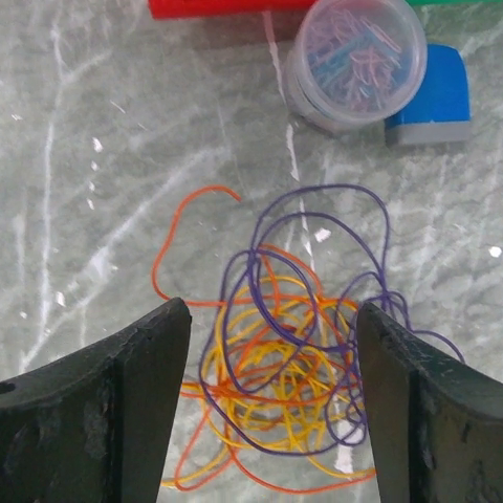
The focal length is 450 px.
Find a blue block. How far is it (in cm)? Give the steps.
Pixel: (431, 121)
Opposite edges: (427, 45), (427, 144)
Size in the image = 144 - 45 = 99 px
Physical size: about 5.2 cm
Depth = focal length * physical size / size in the image = 450 * 5.2 / 99 = 23.6 cm
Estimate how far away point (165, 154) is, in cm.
23.9
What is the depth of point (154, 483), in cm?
11.3
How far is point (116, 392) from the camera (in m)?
0.09
